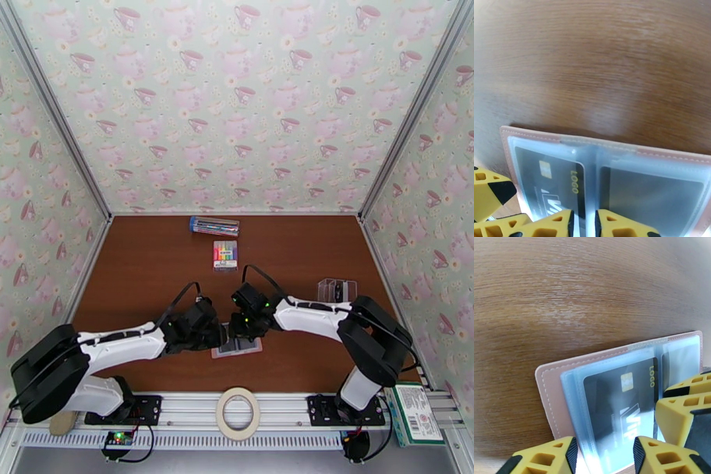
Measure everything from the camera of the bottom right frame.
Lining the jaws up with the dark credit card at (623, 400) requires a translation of 8 millimetres to the right and 12 millimetres up.
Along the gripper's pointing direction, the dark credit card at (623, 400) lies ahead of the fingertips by 24 millimetres.
